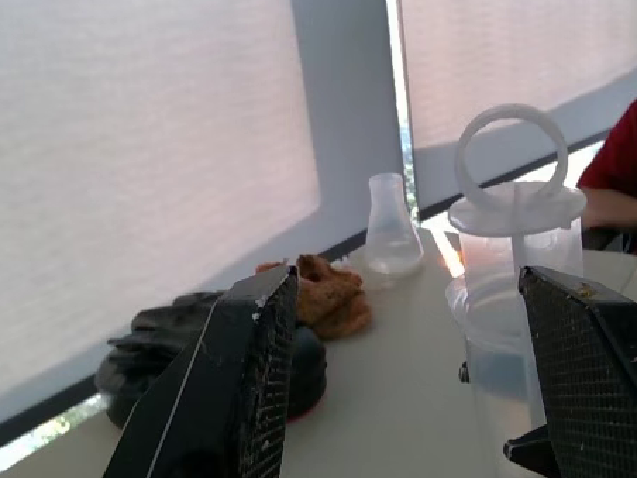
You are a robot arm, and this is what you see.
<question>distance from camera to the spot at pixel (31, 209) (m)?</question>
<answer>0.714</answer>
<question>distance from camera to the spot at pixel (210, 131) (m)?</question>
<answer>0.877</answer>
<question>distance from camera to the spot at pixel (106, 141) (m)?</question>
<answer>0.767</answer>
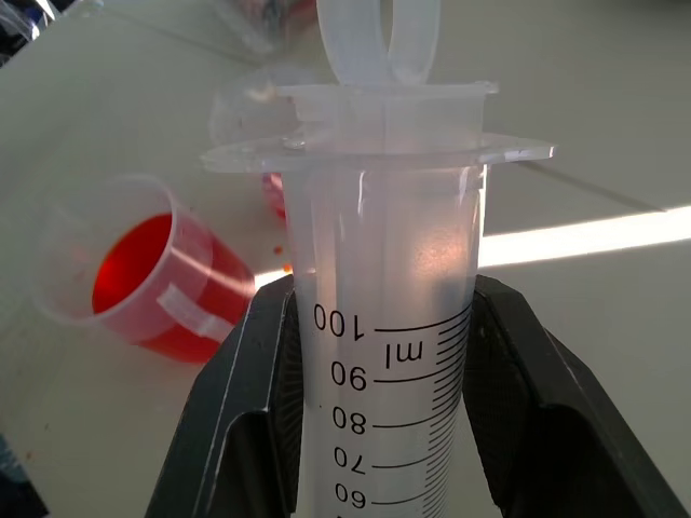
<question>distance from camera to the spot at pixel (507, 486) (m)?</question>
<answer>0.067</answer>
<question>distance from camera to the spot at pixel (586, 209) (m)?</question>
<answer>0.300</answer>
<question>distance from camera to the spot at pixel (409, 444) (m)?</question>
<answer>0.079</answer>
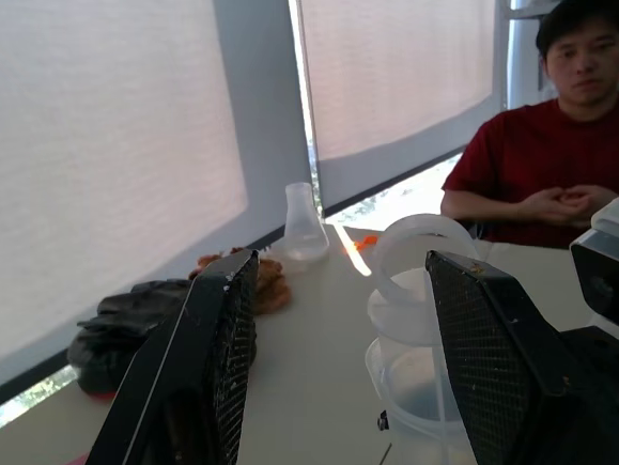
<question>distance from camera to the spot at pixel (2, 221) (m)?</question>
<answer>0.623</answer>
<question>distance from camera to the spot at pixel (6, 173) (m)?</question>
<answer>0.619</answer>
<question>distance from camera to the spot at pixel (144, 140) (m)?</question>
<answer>0.793</answer>
